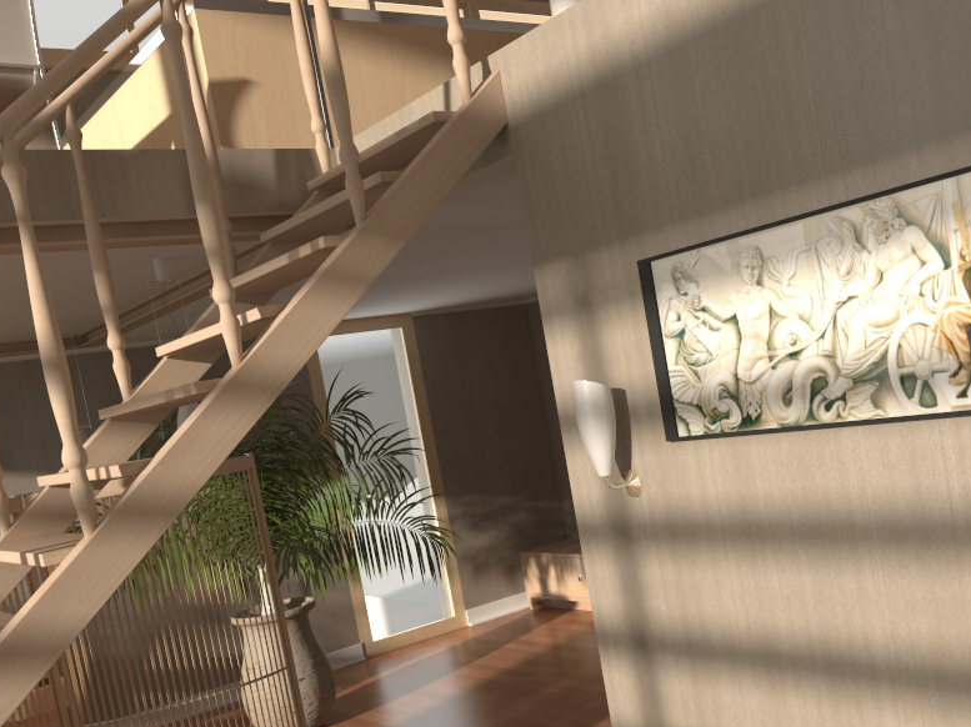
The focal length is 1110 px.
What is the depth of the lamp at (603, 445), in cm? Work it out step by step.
Edges: (590, 380), (630, 496)
True size ≈ 34.1 cm
Apparent size = √((630 − 590)² + (496 − 380)²) = 123 px
Distance from the camera = focal length × true size ÷ apparent size = 1110 × 34.1 ÷ 123 = 307.7 cm
